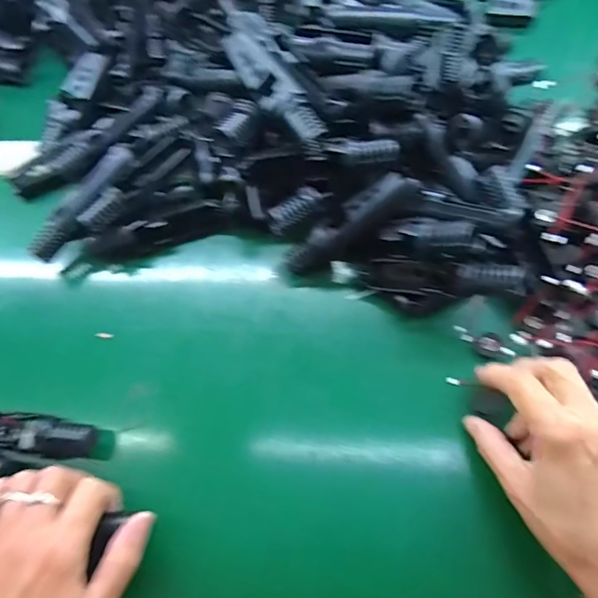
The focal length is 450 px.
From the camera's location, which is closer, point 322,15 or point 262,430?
point 262,430

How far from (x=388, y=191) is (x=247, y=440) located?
23.2cm

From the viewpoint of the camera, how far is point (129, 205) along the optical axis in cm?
38.8

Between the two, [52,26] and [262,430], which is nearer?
[262,430]

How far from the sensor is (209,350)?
1.274 ft

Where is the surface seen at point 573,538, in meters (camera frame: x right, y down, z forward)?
(0.152, 0.133, 0.253)

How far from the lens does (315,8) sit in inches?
19.22

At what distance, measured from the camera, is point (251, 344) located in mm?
389

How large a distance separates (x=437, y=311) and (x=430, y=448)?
0.373 feet

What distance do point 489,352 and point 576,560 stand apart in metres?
0.154

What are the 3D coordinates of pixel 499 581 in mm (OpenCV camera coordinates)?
(142, 202, 323)

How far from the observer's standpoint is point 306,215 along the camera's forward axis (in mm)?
371

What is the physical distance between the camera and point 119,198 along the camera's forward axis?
382mm

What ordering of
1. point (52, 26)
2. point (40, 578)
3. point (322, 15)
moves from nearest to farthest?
1. point (40, 578)
2. point (322, 15)
3. point (52, 26)

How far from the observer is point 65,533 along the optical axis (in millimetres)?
271

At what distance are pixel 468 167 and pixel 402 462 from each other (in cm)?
25.5

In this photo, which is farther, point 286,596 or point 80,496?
point 286,596

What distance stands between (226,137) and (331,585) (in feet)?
1.174

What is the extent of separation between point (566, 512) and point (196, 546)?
25.9 centimetres

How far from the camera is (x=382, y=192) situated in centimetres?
35.8

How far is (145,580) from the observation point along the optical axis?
13.01 inches

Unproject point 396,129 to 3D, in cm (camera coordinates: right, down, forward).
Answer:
(7.9, -13.7, 37.4)

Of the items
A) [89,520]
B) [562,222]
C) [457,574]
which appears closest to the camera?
[89,520]
